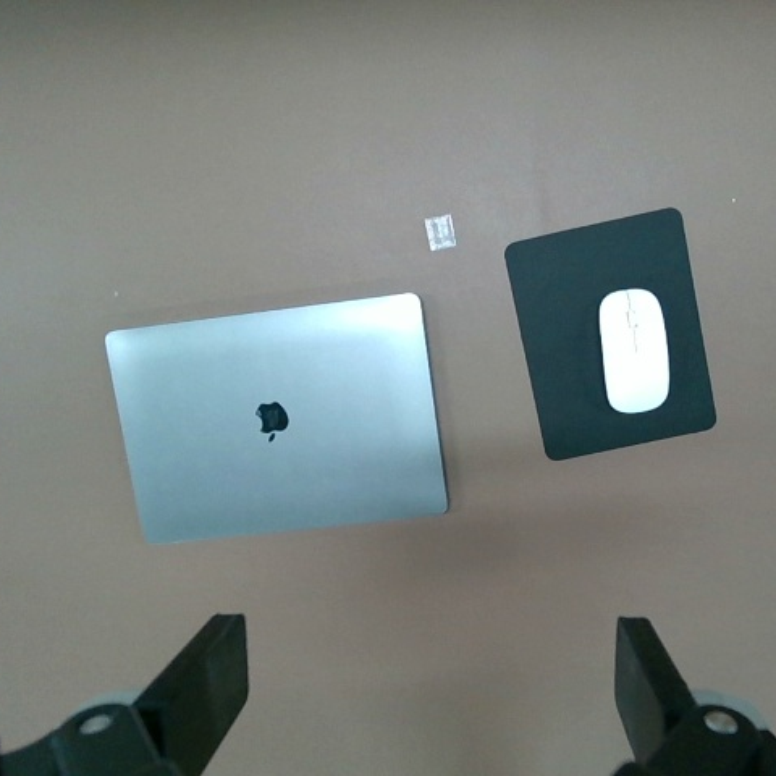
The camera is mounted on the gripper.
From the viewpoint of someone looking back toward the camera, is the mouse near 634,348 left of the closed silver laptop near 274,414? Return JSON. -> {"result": "yes"}
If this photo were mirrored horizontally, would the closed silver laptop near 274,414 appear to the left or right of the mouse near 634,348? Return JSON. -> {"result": "right"}
